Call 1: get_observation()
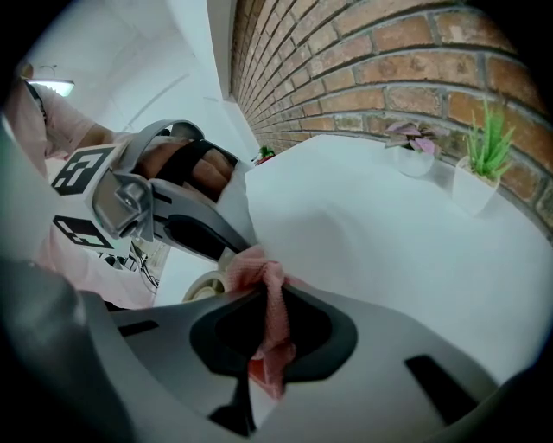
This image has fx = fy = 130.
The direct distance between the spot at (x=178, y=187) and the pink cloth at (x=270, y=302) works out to 10.3 cm.
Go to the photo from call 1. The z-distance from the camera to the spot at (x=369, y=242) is 11.3 cm.
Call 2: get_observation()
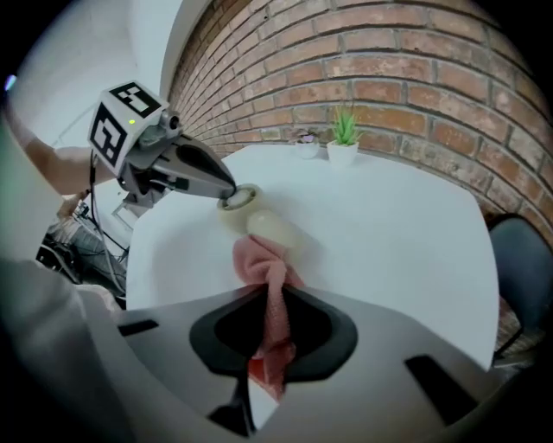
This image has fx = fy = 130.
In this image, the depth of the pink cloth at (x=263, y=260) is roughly 11.8 cm.
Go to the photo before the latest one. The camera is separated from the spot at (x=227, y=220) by 8.9 cm.
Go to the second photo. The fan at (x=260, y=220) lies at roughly 14.3 cm from the camera.
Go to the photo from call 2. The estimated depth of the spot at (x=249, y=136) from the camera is 54.7 cm.
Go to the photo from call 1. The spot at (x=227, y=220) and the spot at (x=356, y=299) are 12.2 cm apart.
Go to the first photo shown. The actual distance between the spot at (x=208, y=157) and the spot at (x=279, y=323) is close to 15.0 cm.
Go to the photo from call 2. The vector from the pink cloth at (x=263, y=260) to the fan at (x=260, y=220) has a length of 4.5 cm.
